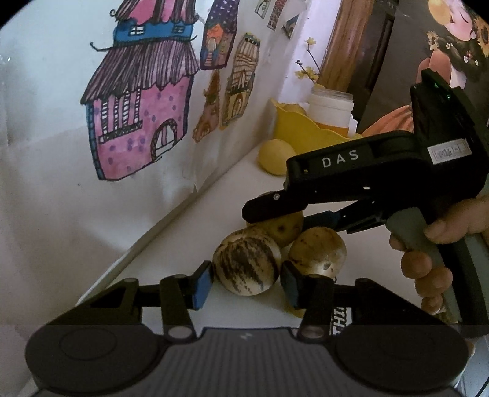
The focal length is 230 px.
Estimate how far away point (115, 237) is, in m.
0.11
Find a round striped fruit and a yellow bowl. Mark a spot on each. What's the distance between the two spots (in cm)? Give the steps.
Round striped fruit: at (247, 261), depth ≈ 13.5 cm
Yellow bowl: at (294, 127), depth ≈ 34.8 cm
Gap across the image ≈ 18.5 cm
Depth gap = 34.8 − 13.5 = 21.3 cm
Straight-line distance = √(gap across the image² + depth gap²) = √(18.5² + 21.3²) = 28.2 cm
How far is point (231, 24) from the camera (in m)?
0.13
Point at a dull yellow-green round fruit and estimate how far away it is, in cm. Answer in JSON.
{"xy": [274, 153], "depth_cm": 33.3}
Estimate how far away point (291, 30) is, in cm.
30.6
